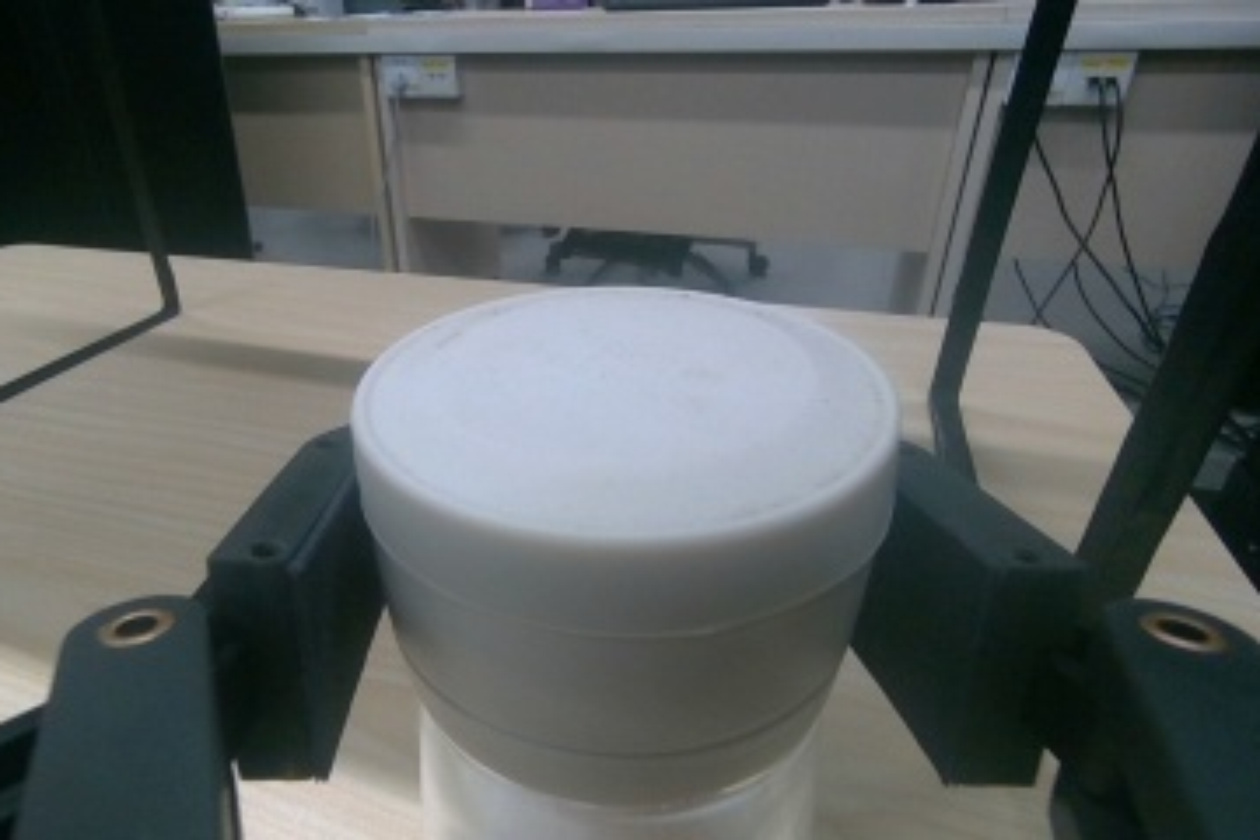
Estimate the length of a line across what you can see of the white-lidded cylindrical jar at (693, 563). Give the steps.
Actual size ≈ 4.7 cm
Edges: (379, 563), (873, 563)
Size in the image = 873 - 379 = 494 px
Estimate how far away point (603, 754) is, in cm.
7.0
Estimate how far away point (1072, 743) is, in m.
0.066
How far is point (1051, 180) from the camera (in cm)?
131.3
